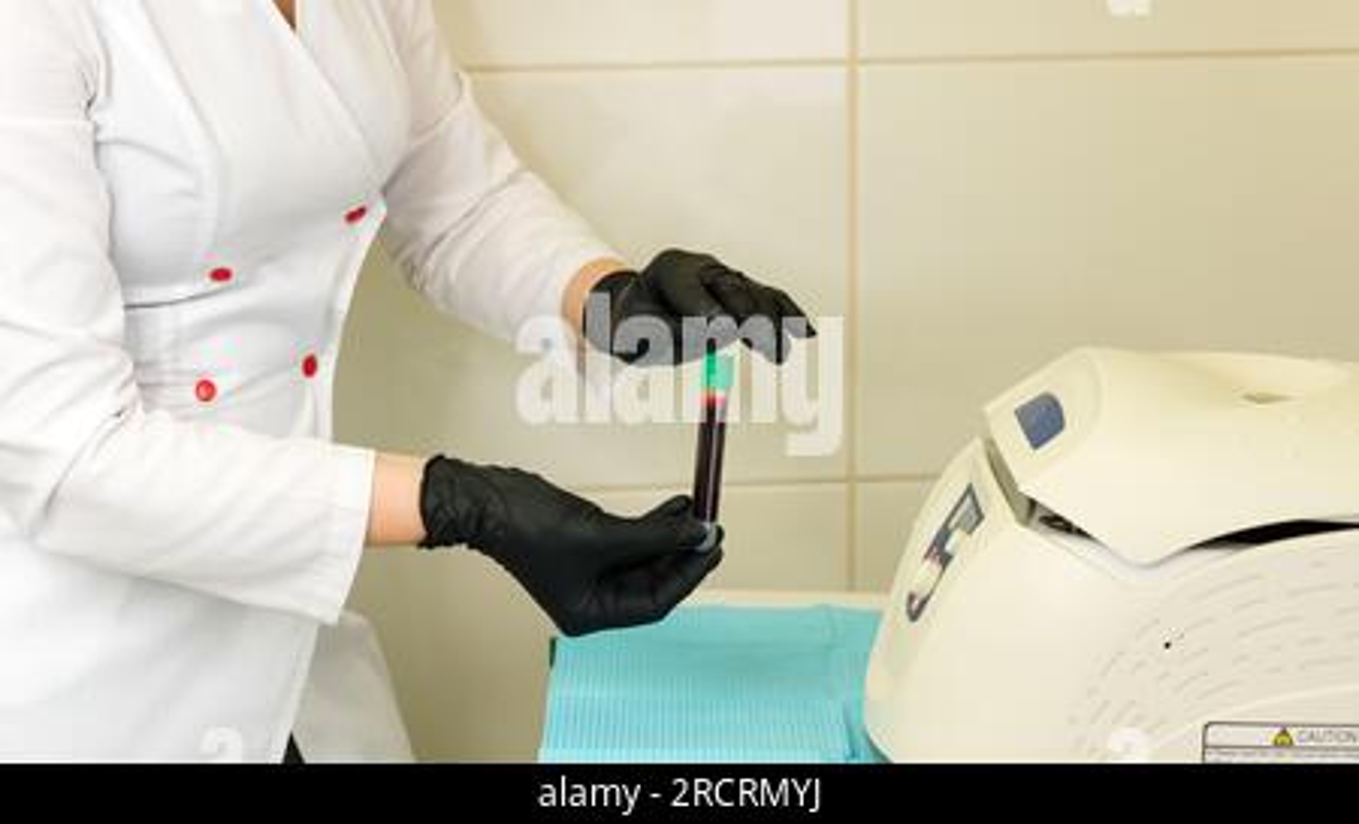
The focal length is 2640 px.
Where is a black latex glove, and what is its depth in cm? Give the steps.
Location: (569, 544)
Opposite edges: (421, 496), (696, 587)
Span in pixels = √((696 - 421)² + (587 - 496)²) = 290 px
Physical span ≈ 15.9 cm
Depth = focal length · physical span / span in pixels = 2640 · 15.9 / 290 = 144.7 cm
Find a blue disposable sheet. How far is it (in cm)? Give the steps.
Location: (714, 689)
Opposite edges: (548, 704), (862, 677)
Span in pixels = √((862 - 548)² + (704 - 677)²) = 315 px
Physical span ≈ 17.8 cm
Depth = focal length · physical span / span in pixels = 2640 · 17.8 / 315 = 149.2 cm
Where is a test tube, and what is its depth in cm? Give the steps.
Location: (711, 445)
Opposite edges: (705, 550), (720, 354)
Span in pixels = √((720 - 705)² + (550 - 354)²) = 197 px
Physical span ≈ 11.0 cm
Depth = focal length · physical span / span in pixels = 2640 · 11.0 / 197 = 147.4 cm
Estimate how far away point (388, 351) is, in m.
1.91
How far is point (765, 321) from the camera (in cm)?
156.8
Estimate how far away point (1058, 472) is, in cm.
133.4
